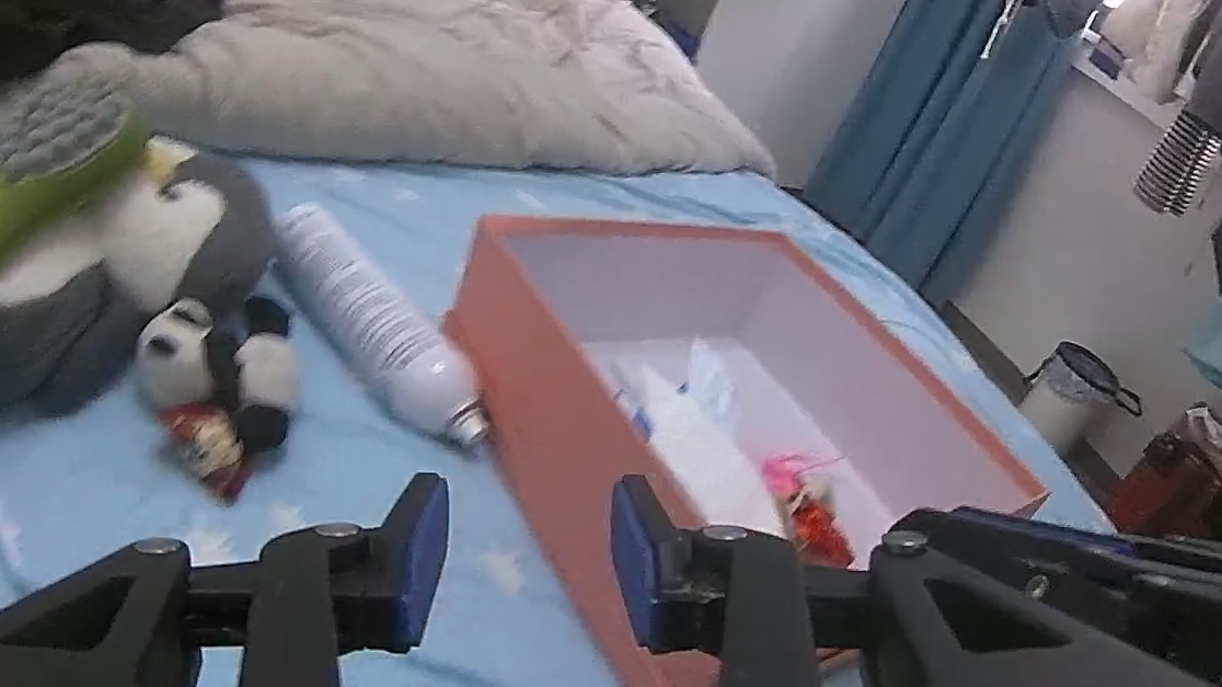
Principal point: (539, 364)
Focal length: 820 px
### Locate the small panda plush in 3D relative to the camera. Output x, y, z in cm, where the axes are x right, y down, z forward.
(-18.4, 3.9, 47.4)

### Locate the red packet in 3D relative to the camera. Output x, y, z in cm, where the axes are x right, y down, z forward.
(-18.9, 8.5, 44.4)

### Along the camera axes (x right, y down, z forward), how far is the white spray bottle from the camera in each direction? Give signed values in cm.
(-11.0, 0.7, 55.5)

